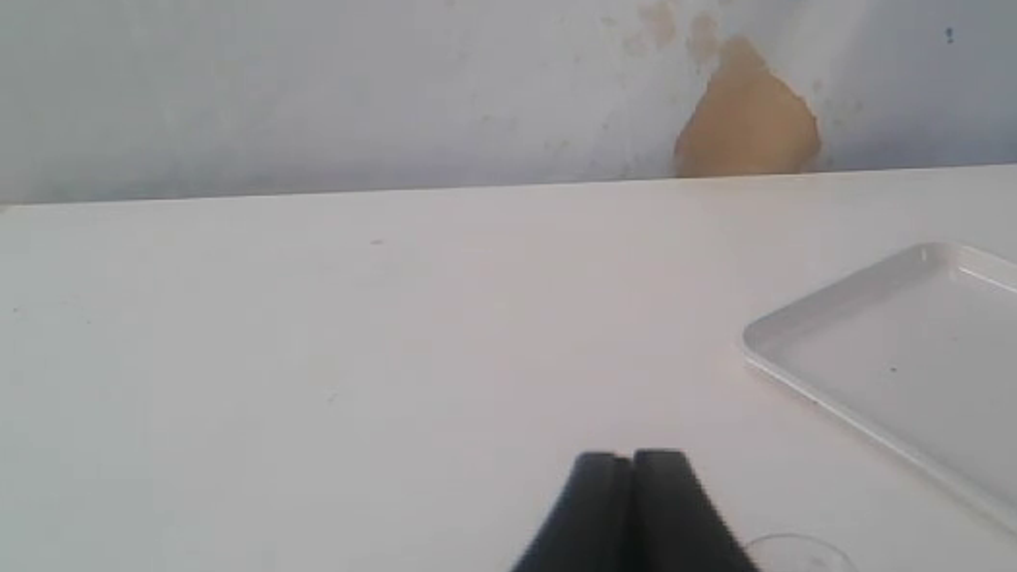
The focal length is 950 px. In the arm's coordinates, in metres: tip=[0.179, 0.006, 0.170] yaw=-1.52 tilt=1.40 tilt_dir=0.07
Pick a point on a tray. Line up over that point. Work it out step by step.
Tray: pixel (969, 379)
Spot straight below the gripper: below the image
Offset right in the image ≈ 0.156 m
Offset up in the image ≈ 0.284 m
Image right, in the arm's axes = (cos(yaw), sin(yaw)) = (cos(-1.52), sin(-1.52)) = (0.051, -0.999)
Image up, in the arm's axes = (-sin(yaw), cos(yaw)) = (0.999, 0.051)
Move = offset right × image right + offset up × image up = 0.156 × (0.051, -0.999) + 0.284 × (0.999, 0.051) = (0.292, -0.141) m
Target = tip + move = (0.179, 0.006) + (0.292, -0.141) = (0.471, -0.135) m
Length of the move = √(0.292² + (-0.141)²) = 0.324 m
Lined up already (within 0.02 m)? 0.324 ≥ 0.02, so no
